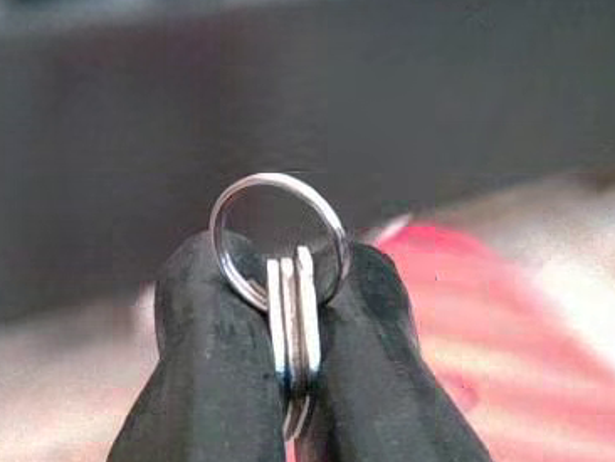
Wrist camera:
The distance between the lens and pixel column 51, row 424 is 85.8 centimetres.
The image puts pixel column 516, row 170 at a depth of 98.5 centimetres.
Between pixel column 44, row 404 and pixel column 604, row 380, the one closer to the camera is pixel column 604, row 380.
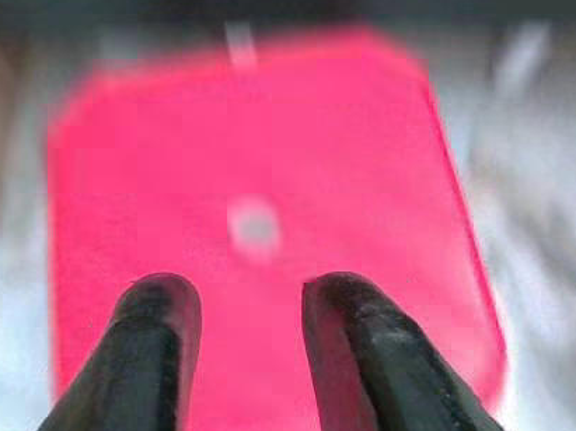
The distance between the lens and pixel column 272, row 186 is 36.9 centimetres.
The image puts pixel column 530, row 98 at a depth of 93.4 centimetres.
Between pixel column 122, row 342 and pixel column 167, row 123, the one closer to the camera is pixel column 122, row 342.
